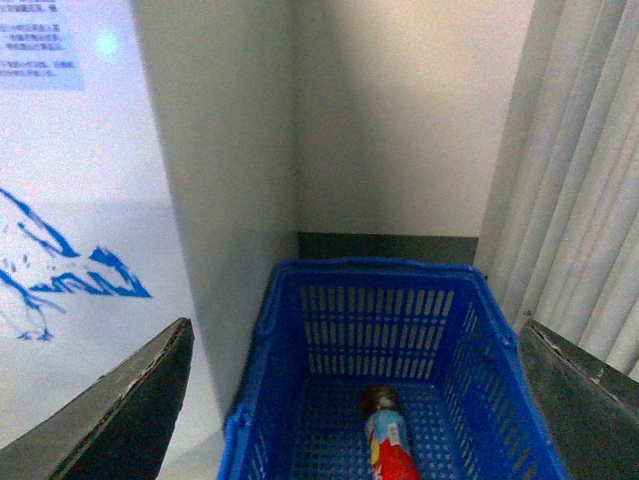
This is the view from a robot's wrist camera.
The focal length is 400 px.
[request] I want to know how far the surface at 591,196 is from the surface at 597,424. [centimetres]
[reply] The straight-line distance between the surface at 591,196 and the surface at 597,424 is 53 centimetres.
[request] I want to know how far the surface at 610,285 is from the surface at 189,169. [centimetres]
[reply] The straight-line distance between the surface at 610,285 and the surface at 189,169 is 50 centimetres.
[request] I want to know how far the surface at 166,136 is from the surface at 349,330. [centimetres]
[reply] The straight-line distance between the surface at 166,136 and the surface at 349,330 is 52 centimetres.
[request] Which is closer: the surface at 610,285, the surface at 166,136?
[reply] In this photo, of the surface at 610,285 and the surface at 166,136, the one closer to the camera is the surface at 166,136.
[request] As seen in the photo, which lies farther from the camera: the surface at 66,215 or the surface at 591,196?
[reply] Seen from the camera, of the surface at 66,215 and the surface at 591,196 the further one is the surface at 591,196.
[request] Answer this for the image: the surface at 189,169 closer to the camera than the surface at 349,330?
[reply] Yes.
[request] what is distance of the surface at 597,424 to the camera
[centimetres]
[reply] The camera sees the surface at 597,424 at a depth of 8 centimetres.
